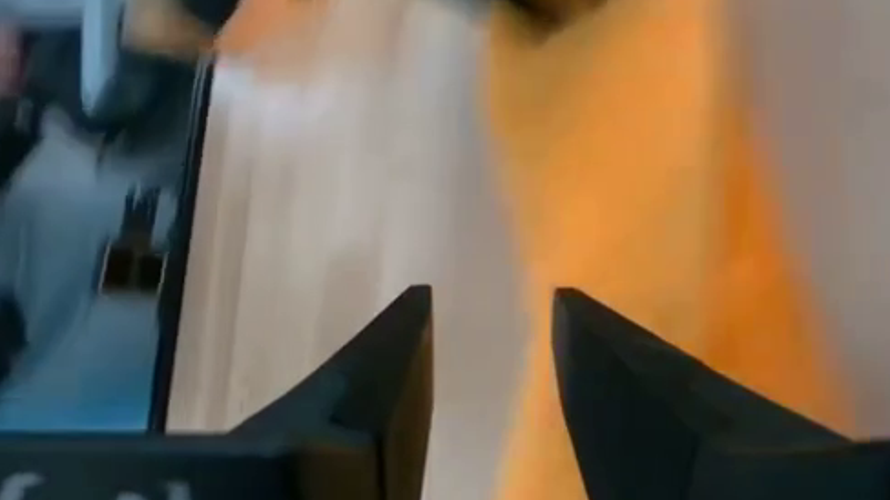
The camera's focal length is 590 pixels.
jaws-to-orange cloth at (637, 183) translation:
Right 5.4cm, up 0.4cm, forward 8.6cm
